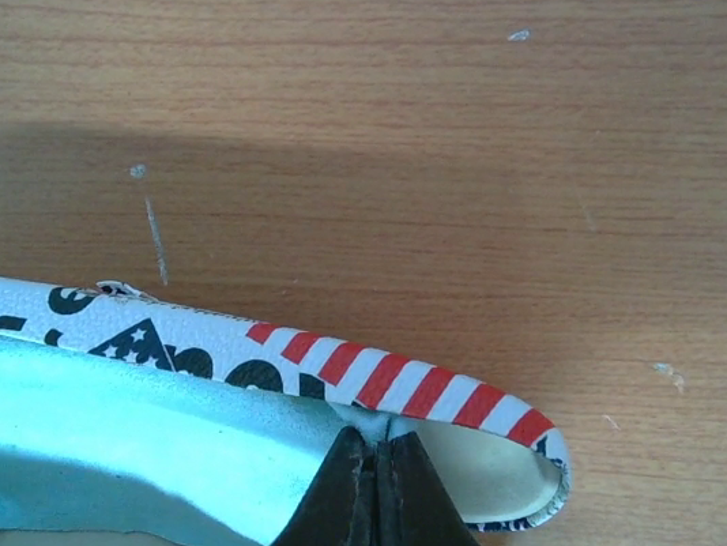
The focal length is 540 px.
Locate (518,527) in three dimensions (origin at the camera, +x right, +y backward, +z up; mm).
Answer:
(35, -120, -57)

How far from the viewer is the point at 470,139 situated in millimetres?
125

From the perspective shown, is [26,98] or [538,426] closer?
[538,426]

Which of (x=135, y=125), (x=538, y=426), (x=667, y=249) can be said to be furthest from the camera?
(x=135, y=125)

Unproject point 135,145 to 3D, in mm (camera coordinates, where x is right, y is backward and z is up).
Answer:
(-61, -142, 34)

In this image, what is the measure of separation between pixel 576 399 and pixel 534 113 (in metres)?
0.068

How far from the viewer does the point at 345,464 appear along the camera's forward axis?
0.076 metres

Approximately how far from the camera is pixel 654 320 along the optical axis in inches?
4.81

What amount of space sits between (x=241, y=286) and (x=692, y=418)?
0.114 m

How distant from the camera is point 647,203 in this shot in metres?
0.119

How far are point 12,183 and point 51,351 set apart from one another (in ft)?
0.180

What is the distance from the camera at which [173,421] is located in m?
0.129

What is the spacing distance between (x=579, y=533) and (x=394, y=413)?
0.245 feet

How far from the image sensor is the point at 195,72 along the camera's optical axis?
0.447 ft

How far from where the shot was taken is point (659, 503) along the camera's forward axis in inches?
4.99

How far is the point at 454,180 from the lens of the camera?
12.7cm

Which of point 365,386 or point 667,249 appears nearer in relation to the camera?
point 365,386

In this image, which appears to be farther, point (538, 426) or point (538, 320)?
point (538, 320)

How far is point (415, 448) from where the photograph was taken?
81mm

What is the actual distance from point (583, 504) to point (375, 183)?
9.4 centimetres

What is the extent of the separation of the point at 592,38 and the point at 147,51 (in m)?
0.110

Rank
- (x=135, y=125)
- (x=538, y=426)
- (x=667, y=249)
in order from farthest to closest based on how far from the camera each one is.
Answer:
(x=135, y=125) → (x=667, y=249) → (x=538, y=426)

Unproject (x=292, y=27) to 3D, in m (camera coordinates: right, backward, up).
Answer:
(-0.018, -0.130, 0.061)
